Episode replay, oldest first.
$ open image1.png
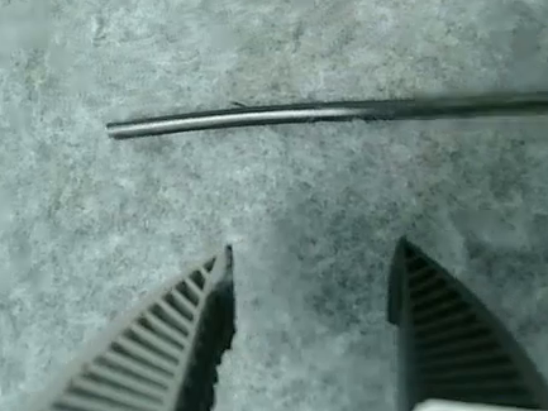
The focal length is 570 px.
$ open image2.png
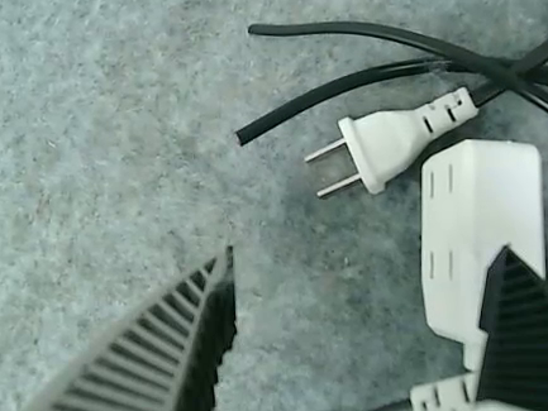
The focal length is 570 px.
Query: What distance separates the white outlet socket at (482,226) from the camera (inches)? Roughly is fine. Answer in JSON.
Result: {"answer_in": 5}
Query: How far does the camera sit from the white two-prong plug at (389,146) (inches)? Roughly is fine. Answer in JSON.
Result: {"answer_in": 6}
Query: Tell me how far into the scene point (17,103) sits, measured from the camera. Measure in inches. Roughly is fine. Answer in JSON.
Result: {"answer_in": 8}
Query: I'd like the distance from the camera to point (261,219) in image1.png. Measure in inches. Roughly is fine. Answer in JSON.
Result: {"answer_in": 6}
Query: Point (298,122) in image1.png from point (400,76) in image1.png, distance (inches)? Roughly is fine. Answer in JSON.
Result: {"answer_in": 1}
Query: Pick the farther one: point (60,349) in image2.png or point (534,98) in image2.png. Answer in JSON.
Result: {"answer": "point (60,349) in image2.png"}
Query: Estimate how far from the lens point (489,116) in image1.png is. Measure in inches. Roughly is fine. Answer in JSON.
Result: {"answer_in": 5}
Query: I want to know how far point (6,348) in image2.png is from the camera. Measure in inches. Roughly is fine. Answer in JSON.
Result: {"answer_in": 8}
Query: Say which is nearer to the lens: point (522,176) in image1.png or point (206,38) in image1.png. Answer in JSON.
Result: {"answer": "point (522,176) in image1.png"}
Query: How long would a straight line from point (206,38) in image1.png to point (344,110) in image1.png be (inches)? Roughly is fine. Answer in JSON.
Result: {"answer_in": 2}
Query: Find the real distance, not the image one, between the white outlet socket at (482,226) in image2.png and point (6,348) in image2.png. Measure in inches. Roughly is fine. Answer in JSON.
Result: {"answer_in": 6}
